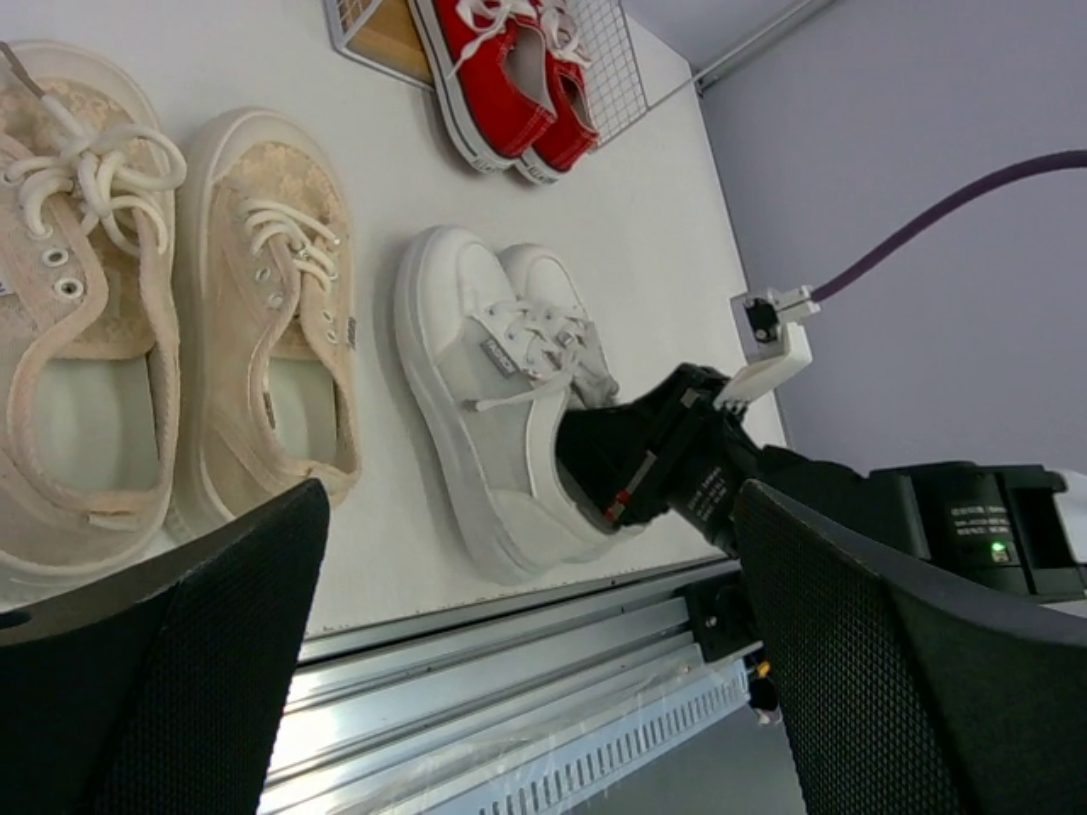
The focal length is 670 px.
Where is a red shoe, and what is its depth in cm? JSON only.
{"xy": [484, 46], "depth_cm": 50.6}
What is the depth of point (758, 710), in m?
0.628
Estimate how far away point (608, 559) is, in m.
0.545
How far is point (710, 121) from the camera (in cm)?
105.7
